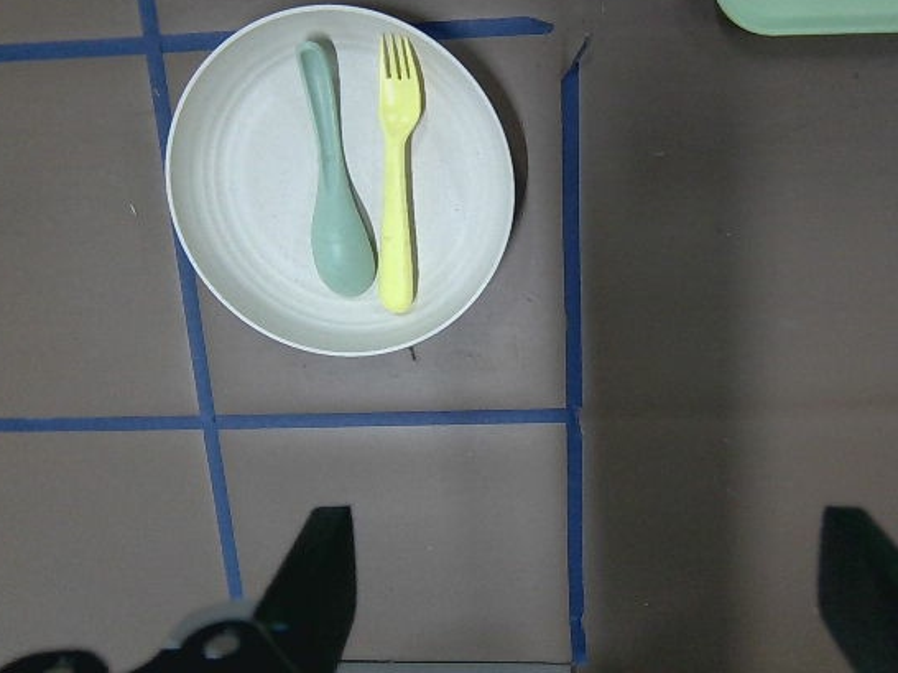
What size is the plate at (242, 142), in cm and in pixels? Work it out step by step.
Actual span ≈ 20.0 cm
Edge pixels: (212, 53), (466, 307)
Apparent span = sqrt((466 - 212)^2 + (307 - 53)^2) = 359 px
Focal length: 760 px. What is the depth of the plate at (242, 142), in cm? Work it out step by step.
Distance from the camera = focal length * actual span / apparent span = 760 * 20.0 / 359 = 42.3 cm
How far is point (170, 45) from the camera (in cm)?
44.6
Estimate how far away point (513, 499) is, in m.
0.506
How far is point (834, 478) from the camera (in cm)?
49.1
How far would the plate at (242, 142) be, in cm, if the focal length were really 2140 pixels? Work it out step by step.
Distance from the camera = focal length * actual span / apparent span = 2140 * 20.0 / 359 = 119.2 cm
